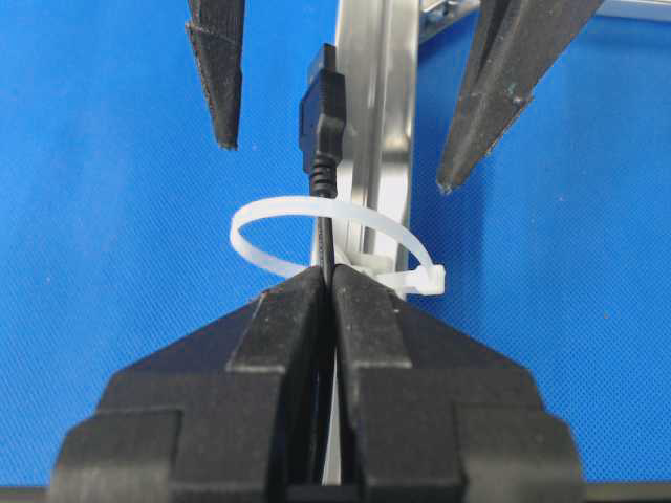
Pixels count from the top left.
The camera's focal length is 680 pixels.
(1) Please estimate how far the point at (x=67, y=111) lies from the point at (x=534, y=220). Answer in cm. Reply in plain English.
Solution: About 18.0 cm, straight-line.
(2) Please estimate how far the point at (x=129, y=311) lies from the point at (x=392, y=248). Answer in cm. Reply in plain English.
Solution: About 9.2 cm, straight-line.
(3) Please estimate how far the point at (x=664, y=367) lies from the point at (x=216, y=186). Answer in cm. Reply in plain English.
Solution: About 16.5 cm, straight-line.
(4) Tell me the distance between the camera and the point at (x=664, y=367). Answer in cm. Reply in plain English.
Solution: 22.2 cm, roughly.
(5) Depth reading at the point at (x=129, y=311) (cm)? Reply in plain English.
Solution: It's roughly 22.8 cm from the lens.
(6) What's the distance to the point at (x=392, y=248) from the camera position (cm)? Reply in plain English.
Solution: Estimated at 20.3 cm.
